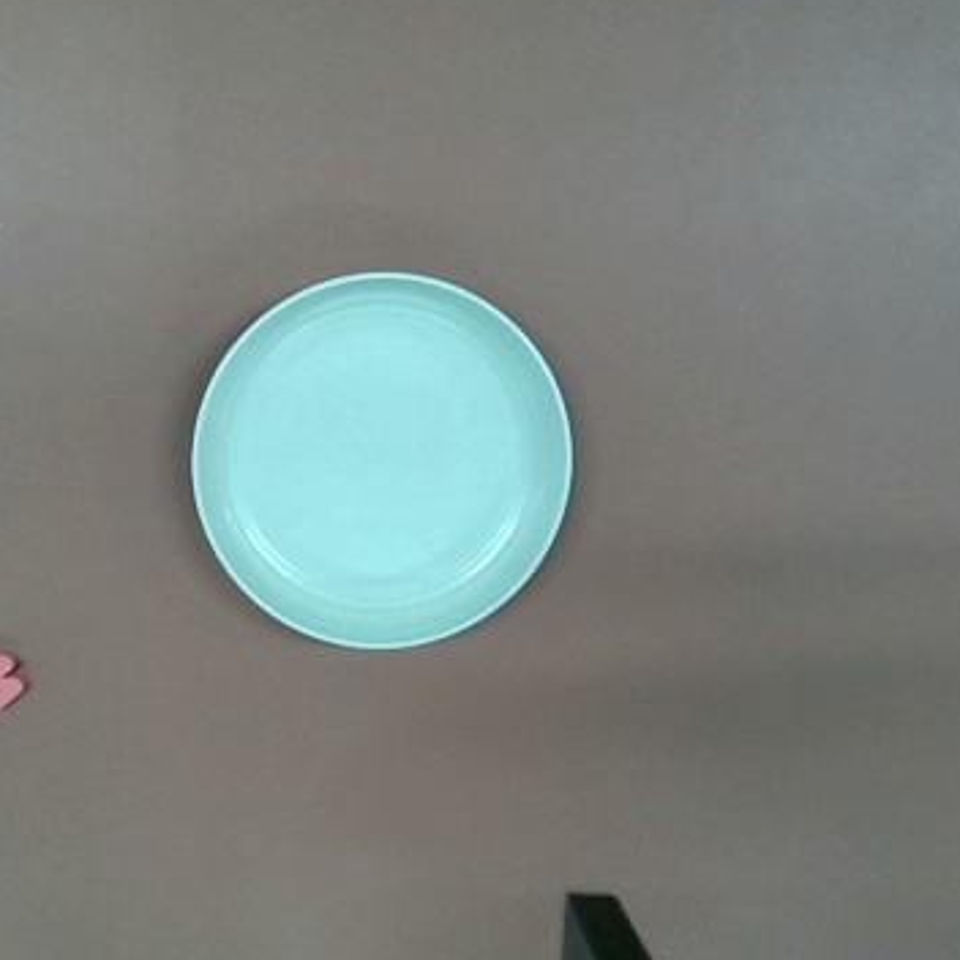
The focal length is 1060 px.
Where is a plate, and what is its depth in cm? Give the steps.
Pixel: (383, 445)
Endpoints: (192, 460), (571, 460)
Apparent size = 571 - 192 = 379 px
True size ≈ 19.8 cm
Depth = focal length * true size / apparent size = 1060 * 19.8 / 379 = 55.4 cm
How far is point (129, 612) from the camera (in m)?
0.59
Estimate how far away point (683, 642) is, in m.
0.60
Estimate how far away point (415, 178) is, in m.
0.55
